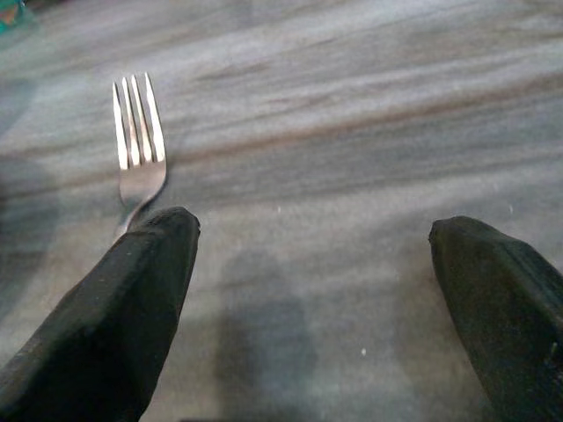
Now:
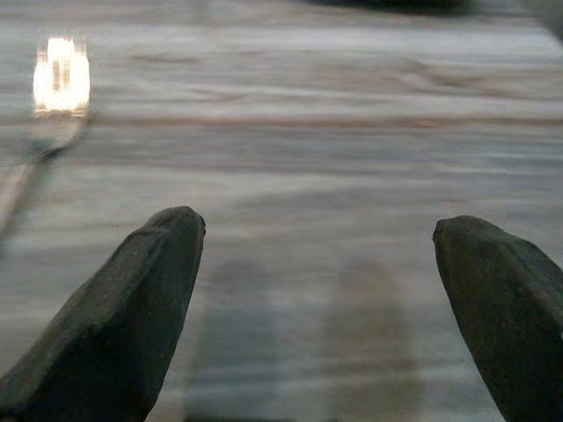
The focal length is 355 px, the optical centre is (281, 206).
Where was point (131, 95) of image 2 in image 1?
[207, 122]
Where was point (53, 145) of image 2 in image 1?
[146, 196]
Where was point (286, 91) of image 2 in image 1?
[378, 78]
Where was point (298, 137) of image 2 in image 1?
[412, 132]
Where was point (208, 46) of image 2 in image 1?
[273, 46]
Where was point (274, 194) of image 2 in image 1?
[406, 213]
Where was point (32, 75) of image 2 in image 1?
[107, 123]
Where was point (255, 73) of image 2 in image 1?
[335, 65]
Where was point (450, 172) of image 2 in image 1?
out of view
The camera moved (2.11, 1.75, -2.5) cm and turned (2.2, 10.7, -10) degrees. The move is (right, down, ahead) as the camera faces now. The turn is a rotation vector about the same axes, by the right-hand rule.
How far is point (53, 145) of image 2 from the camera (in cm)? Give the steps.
Match in image 1: (146, 196)
Lens distortion: small
Corrected for the turn = (146, 196) rotated by (-2.2, -10.7, 10) degrees = (67, 178)
Shift in y = 178 − 145 = 33 px
Pixels from centre = 178 − 206 = -28 px
Depth = (focal length × move down − pixels from centre × move ahead) / shift = (355 × 1.75 − (-28) × (-2.5)) / 33 = (621.25 − 70) / 33 = 551.25 / 33 = 16.7 cm
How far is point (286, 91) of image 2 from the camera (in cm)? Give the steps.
Match in image 1: (378, 78)
Lens distortion: small
Corrected for the turn = (378, 78) rotated by (-2.2, -10.7, 10) degrees = (327, 110)
Shift in x = 327 − 286 = 41 px
Pixels from centre = 327 − 281 = 46 px
Depth = (focal length × move right − pixels from centre × move ahead) / shift = (355 × 2.11 − 46 × (-2.5)) / 41 = (749.05 − (-115)) / 41 = 864.05 / 41 = 21.1 cm
